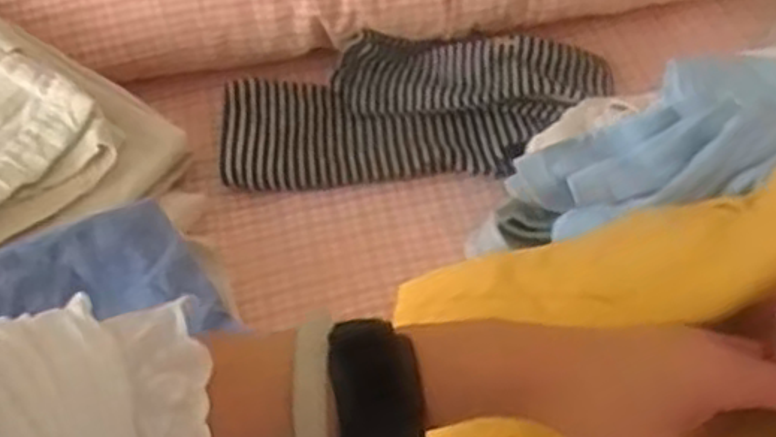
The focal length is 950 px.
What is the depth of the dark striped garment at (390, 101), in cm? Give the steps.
Endpoints: (219, 121), (612, 89)
Real size: about 32.6 cm
Size in pixels = sqrt((612 - 219)^2 + (121 - 89)^2) = 394 px
Distance from the camera = focal length * real size / size in pixels = 950 * 32.6 / 394 = 78.6 cm
